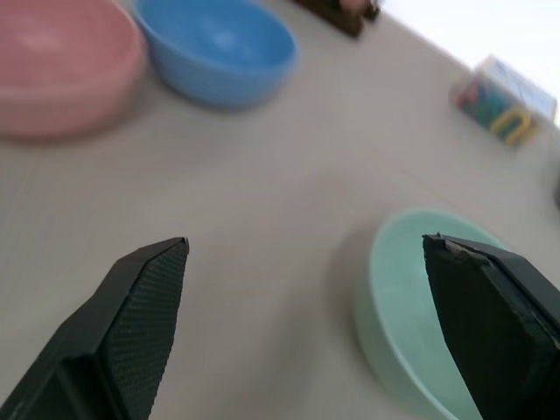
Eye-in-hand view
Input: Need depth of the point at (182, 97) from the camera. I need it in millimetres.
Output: The depth is 286 mm.
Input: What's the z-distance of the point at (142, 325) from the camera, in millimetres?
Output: Somewhere near 68 mm.
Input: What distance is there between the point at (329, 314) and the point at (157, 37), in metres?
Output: 0.220 m
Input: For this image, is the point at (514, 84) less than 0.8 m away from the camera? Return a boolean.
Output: True
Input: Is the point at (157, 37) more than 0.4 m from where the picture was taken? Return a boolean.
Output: False
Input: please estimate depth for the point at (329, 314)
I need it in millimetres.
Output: The depth is 216 mm.
